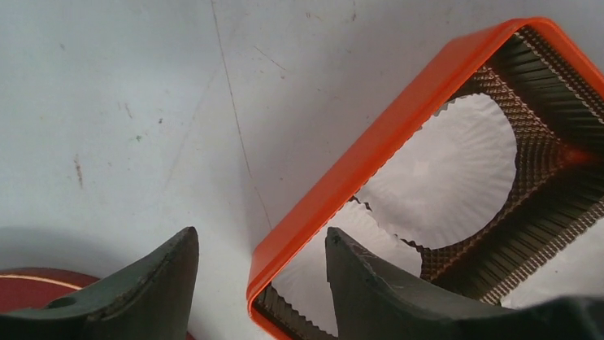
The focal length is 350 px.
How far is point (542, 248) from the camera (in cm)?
19.0
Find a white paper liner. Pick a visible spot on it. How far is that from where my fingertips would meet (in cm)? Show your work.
Where the fingertips would meet: pixel (261, 233), depth ~ 14.9 cm
White paper liner: pixel (436, 192), depth ~ 20.7 cm
Ahead = object depth - fingertip depth = 20.7 - 14.9 = 5.8 cm
Right of the fingertips ~ 10.4 cm
Down from the fingertips ~ -1.7 cm
Distance = sqrt(ahead**2 + right**2 + down**2) = sqrt(5.8**2 + 10.4**2 + (-1.7)**2) = 12.0 cm
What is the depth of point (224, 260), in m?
0.24
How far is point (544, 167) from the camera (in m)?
0.20
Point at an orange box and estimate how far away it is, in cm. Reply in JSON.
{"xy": [470, 50], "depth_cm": 16.0}
